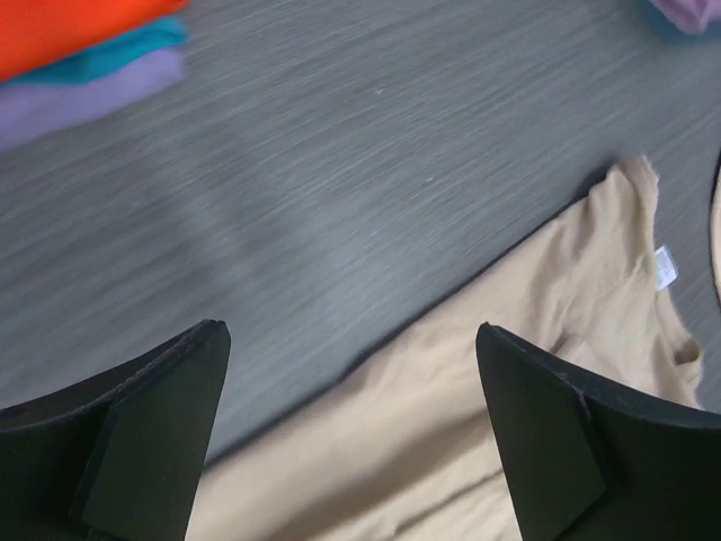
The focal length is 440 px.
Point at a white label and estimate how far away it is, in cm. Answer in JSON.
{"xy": [667, 273], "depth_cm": 37.5}
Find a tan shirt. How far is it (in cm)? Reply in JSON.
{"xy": [389, 457], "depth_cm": 27.5}
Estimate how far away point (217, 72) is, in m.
0.23
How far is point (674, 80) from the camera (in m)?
0.38
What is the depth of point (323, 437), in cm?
25.4
